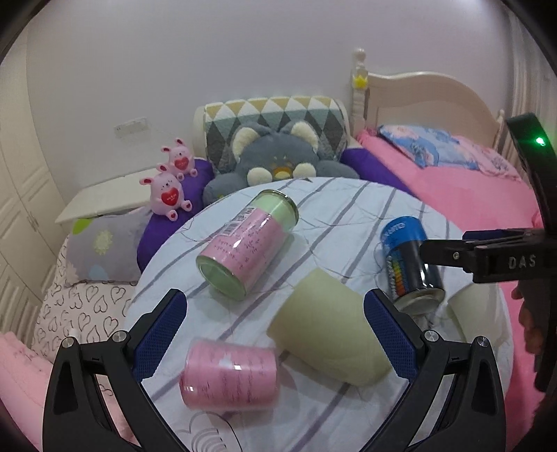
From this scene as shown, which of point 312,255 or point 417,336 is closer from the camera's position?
point 417,336

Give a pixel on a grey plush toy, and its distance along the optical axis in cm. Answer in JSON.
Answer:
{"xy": [279, 156], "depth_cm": 82.4}

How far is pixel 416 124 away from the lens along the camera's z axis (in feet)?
3.485

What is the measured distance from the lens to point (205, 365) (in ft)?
0.408

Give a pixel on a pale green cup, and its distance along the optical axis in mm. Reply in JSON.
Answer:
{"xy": [327, 330], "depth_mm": 142}

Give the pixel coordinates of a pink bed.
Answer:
[463, 188]

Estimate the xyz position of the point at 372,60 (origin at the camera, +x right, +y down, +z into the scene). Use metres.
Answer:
(0.546, -0.930, 0.818)

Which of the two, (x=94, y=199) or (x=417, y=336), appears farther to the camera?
(x=94, y=199)

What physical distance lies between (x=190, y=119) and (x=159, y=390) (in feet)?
3.872

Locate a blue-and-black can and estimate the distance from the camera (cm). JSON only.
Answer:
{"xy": [411, 264], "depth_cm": 18.9}

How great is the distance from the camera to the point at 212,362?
0.419 ft

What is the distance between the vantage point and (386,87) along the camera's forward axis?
905mm

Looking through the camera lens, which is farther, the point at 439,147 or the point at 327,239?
the point at 439,147

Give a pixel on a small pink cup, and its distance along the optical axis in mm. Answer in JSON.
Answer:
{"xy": [230, 374], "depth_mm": 123}

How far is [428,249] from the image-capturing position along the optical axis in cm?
13.3

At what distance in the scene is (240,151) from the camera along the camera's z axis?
84.7cm

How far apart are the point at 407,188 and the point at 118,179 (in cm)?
159.6

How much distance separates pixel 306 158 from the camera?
32.99 inches

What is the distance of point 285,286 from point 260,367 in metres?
0.122

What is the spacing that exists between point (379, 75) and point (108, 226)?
1.591 m

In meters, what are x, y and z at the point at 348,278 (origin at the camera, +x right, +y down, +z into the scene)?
(0.092, 0.061, 0.248)

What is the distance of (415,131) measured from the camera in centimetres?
98.1

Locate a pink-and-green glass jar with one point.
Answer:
(247, 249)
